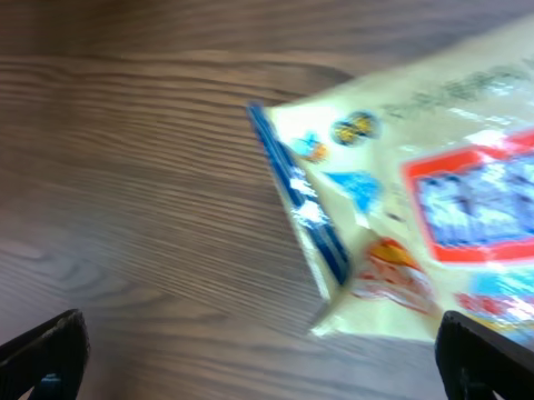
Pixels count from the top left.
Tell me the sideways distance I'd have to cover to line up with the packet. -> right 6.9 centimeters
What's the remaining forward stroke to the packet? -> ~5.6 centimeters
Which vertical way does the arm shift, in its camera's picture, to aim straight at the packet? -> up
